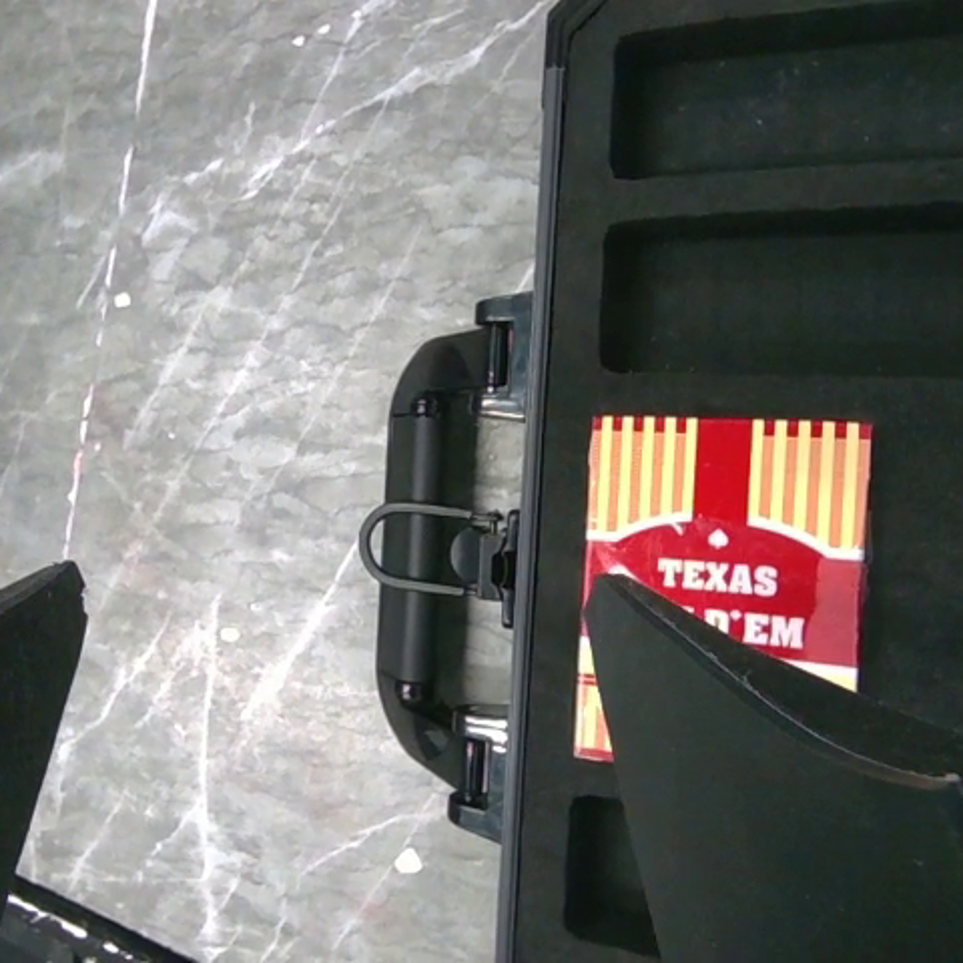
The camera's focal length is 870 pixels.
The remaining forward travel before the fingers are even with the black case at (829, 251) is 11.6 cm.
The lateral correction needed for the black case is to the right.
